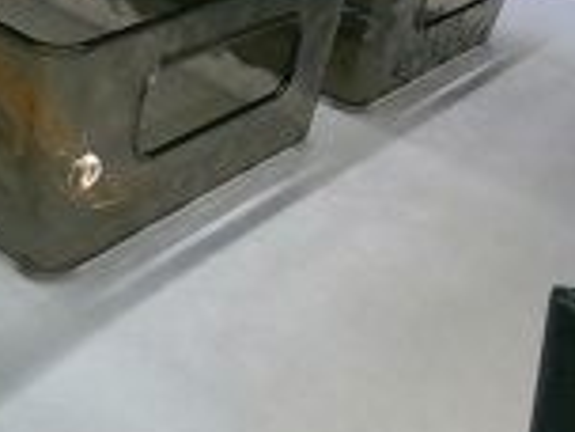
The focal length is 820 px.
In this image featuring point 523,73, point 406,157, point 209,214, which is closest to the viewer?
point 209,214

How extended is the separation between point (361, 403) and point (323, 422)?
0.049 feet

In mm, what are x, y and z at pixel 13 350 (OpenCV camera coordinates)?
(-76, 37, 219)

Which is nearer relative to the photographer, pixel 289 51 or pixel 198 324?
pixel 198 324

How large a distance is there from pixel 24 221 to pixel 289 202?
0.352 ft

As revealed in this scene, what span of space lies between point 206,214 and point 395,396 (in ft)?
0.313

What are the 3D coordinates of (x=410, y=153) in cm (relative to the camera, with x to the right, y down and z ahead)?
(5.0, -2.6, 36.2)

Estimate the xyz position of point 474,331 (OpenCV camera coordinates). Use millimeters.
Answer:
(59, 37, 271)

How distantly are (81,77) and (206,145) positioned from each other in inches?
2.98

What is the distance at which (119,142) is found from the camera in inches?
9.40

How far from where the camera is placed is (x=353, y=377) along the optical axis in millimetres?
241

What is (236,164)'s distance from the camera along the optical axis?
12.03 inches

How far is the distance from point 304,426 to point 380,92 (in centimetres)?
20.4

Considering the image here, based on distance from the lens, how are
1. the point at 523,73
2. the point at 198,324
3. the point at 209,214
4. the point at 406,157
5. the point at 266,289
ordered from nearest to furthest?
the point at 198,324 → the point at 266,289 → the point at 209,214 → the point at 406,157 → the point at 523,73

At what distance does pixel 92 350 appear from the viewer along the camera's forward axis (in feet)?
0.740

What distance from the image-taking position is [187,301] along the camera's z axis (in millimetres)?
252

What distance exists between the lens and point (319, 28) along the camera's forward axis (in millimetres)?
308

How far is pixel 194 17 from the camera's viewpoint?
9.44 inches

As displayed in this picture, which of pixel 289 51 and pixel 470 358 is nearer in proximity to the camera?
pixel 470 358

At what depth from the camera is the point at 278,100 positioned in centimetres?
30.9

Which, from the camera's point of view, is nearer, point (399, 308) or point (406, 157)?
point (399, 308)

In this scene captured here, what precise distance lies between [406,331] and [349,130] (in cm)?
12.6

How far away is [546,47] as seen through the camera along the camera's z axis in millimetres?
496
